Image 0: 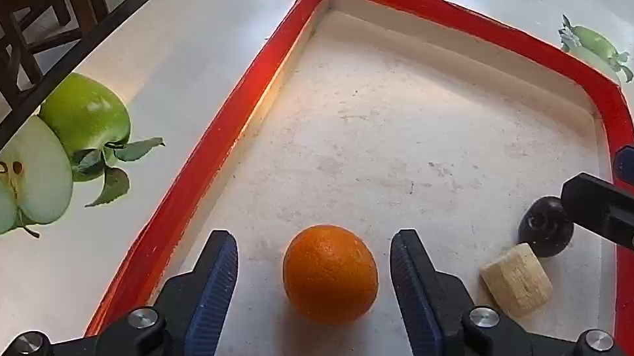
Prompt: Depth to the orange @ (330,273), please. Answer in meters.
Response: Around 0.123 m.

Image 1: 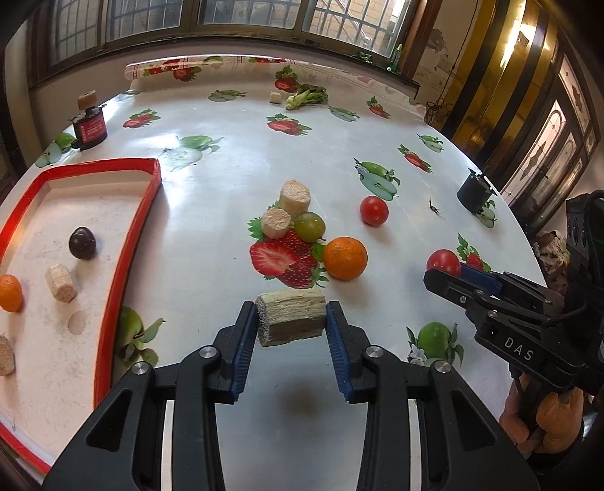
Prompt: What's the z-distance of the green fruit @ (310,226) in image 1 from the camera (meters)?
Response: Around 0.194 m.

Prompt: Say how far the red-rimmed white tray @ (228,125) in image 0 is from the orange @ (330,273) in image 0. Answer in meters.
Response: Around 0.073 m.

